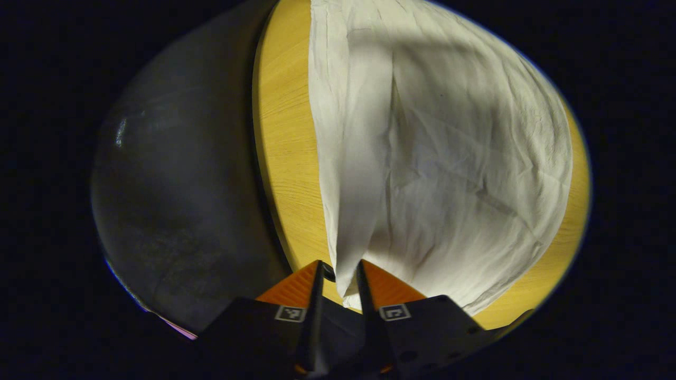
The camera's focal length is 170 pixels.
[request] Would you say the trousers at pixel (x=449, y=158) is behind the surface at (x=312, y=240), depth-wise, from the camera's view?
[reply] No
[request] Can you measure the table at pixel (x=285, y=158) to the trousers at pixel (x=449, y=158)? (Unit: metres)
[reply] 0.179 metres
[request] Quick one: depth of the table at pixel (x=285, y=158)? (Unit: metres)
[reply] 0.202 metres
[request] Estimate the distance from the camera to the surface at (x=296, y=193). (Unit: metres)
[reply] 0.212 metres
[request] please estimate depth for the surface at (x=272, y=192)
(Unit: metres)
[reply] 0.253 metres
